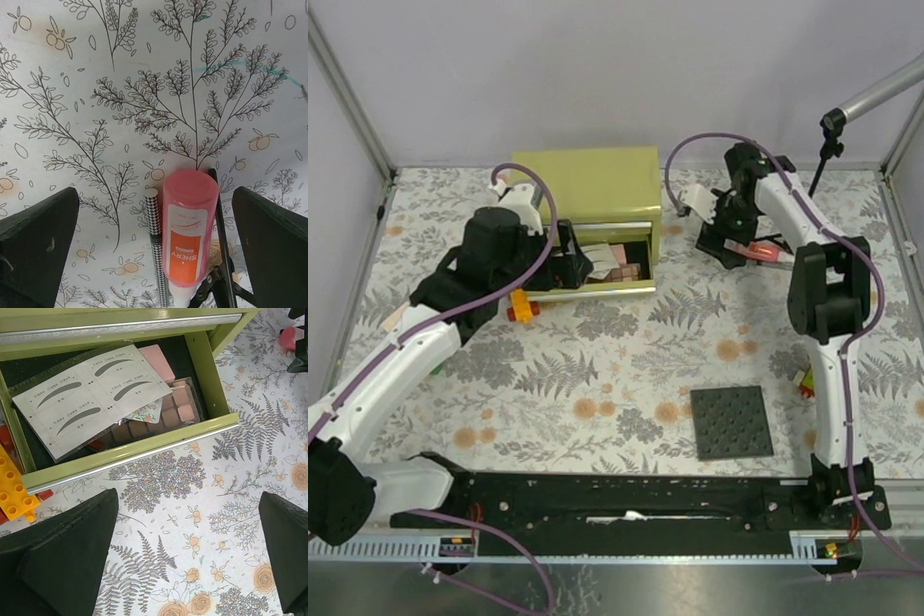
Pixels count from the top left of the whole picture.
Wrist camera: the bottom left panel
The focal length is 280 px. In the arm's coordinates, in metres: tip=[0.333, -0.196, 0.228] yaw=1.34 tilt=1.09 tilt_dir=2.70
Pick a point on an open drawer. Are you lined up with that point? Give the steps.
Open drawer: pixel (131, 452)
Going straight down, the gripper lands at: (126, 507)
Offset right in the picture ≈ -0.008 m
Offset up in the picture ≈ 0.055 m
Picture right, in the arm's axes = (cos(yaw), sin(yaw)) = (cos(1.34), sin(1.34)) = (0.229, 0.973)
Picture up, in the arm's axes = (-sin(yaw), cos(yaw)) = (-0.973, 0.229)
Move = offset right * picture right + offset up * picture up = -0.008 * (0.229, 0.973) + 0.055 * (-0.973, 0.229) = (-0.055, 0.005) m
New position = tip + move = (0.333, -0.196) + (-0.055, 0.005) = (0.278, -0.191) m
Distance to move = sqrt((-0.055)^2 + 0.005^2) = 0.055 m
Lined up (within 0.02 m)? 0.055 >= 0.02, so no
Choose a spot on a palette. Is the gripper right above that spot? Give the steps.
Palette: pixel (177, 407)
Going straight down, the gripper lands at: (126, 507)
Offset right in the picture ≈ 0.050 m
Offset up in the picture ≈ 0.122 m
Picture right, in the arm's axes = (cos(yaw), sin(yaw)) = (cos(1.34), sin(1.34)) = (0.229, 0.973)
Picture up, in the arm's axes = (-sin(yaw), cos(yaw)) = (-0.973, 0.229)
Move = offset right * picture right + offset up * picture up = 0.050 * (0.229, 0.973) + 0.122 * (-0.973, 0.229) = (-0.107, 0.077) m
New position = tip + move = (0.333, -0.196) + (-0.107, 0.077) = (0.226, -0.119) m
Distance to move = sqrt((-0.107)^2 + 0.077^2) = 0.132 m
Lined up (within 0.02 m)? 0.132 >= 0.02, so no
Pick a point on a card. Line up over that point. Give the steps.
Card: pixel (89, 388)
Going straight down, the gripper lands at: (126, 507)
Offset right in the picture ≈ -0.053 m
Offset up in the picture ≈ 0.125 m
Picture right, in the arm's axes = (cos(yaw), sin(yaw)) = (cos(1.34), sin(1.34)) = (0.229, 0.973)
Picture up, in the arm's axes = (-sin(yaw), cos(yaw)) = (-0.973, 0.229)
Move = offset right * picture right + offset up * picture up = -0.053 * (0.229, 0.973) + 0.125 * (-0.973, 0.229) = (-0.134, -0.023) m
New position = tip + move = (0.333, -0.196) + (-0.134, -0.023) = (0.199, -0.219) m
Distance to move = sqrt((-0.134)^2 + (-0.023)^2) = 0.136 m
Lined up before the move (within 0.02 m)? 0.136 >= 0.02, so no
